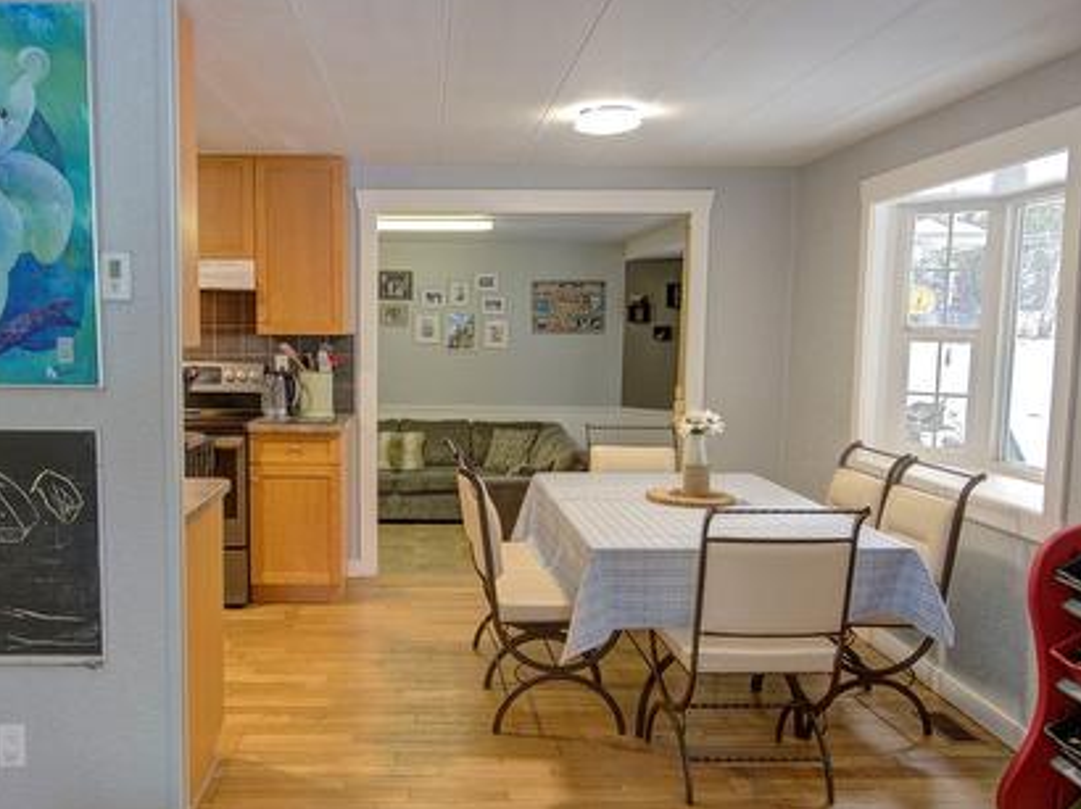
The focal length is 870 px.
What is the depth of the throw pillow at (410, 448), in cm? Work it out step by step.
Endpoints: (410, 430), (410, 470)
Actual size ≈ 31.5 cm
Apparent size = 470 − 430 = 40 px
Distance = focal length × actual size ÷ apparent size = 870 × 31.5 ÷ 40 = 685.1 cm
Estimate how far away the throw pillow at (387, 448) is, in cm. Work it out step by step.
Endpoints: (389, 430), (388, 470)
Actual size ≈ 31.5 cm
Apparent size = √((389 − 388)² + (470 − 430)²) = 40 px
Distance = focal length × actual size ÷ apparent size = 870 × 31.5 ÷ 40 = 685.1 cm
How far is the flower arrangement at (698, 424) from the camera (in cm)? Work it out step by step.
Endpoints: (676, 424), (725, 424)
Actual size ≈ 18.7 cm
Apparent size = 725 − 676 = 49 px
Distance = focal length × actual size ÷ apparent size = 870 × 18.7 ÷ 49 = 332.0 cm
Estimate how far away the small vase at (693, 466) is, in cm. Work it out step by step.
Endpoints: (695, 434), (695, 498)
Actual size ≈ 24.9 cm
Apparent size = 498 − 434 = 64 px
Distance = focal length × actual size ÷ apparent size = 870 × 24.9 ÷ 64 = 338.5 cm
